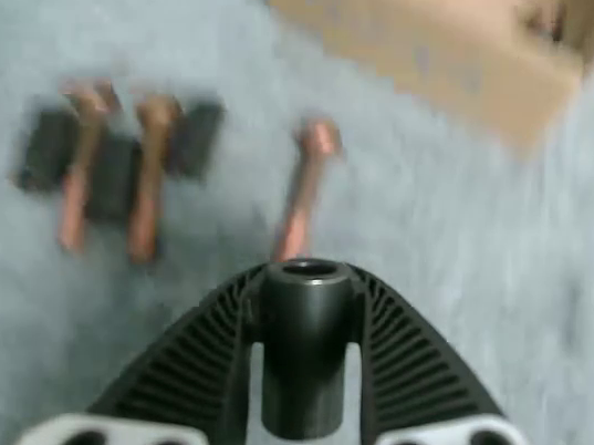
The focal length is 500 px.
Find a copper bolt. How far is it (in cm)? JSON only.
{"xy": [159, 111], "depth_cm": 21.1}
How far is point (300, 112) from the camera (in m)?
0.234
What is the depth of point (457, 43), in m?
0.209
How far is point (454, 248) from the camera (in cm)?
20.7
